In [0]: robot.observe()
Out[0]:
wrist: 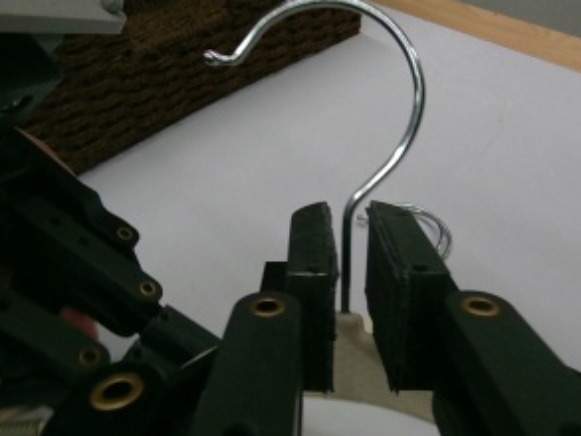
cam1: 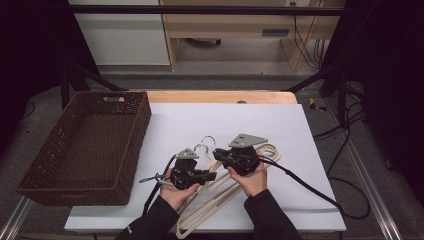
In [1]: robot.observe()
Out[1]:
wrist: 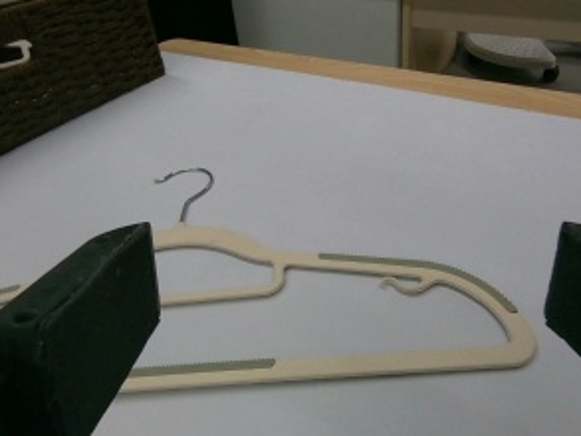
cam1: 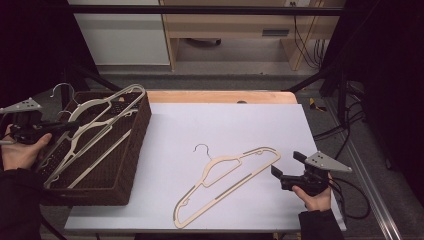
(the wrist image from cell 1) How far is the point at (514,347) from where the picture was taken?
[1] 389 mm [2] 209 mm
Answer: [2] 209 mm
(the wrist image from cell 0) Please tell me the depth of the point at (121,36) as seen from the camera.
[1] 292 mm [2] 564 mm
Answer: [1] 292 mm
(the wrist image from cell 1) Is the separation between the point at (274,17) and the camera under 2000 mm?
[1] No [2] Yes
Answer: [2] Yes
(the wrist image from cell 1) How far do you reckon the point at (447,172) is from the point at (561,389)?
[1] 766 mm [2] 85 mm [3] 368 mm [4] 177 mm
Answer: [4] 177 mm
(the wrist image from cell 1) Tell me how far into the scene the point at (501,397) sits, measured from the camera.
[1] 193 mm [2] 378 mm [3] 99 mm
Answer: [1] 193 mm
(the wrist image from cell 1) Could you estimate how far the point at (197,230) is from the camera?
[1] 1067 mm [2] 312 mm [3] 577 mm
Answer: [2] 312 mm
